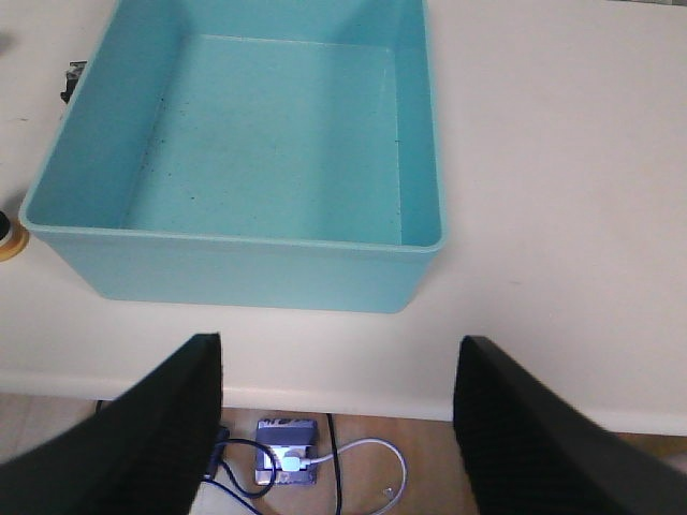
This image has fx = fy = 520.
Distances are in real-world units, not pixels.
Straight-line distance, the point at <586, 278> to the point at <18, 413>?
around 1.044 m
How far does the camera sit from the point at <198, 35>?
around 0.523 m
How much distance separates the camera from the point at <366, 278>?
around 0.325 m
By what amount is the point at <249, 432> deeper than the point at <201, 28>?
around 0.520 m
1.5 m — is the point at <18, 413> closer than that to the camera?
yep
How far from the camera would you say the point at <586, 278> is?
around 0.408 m
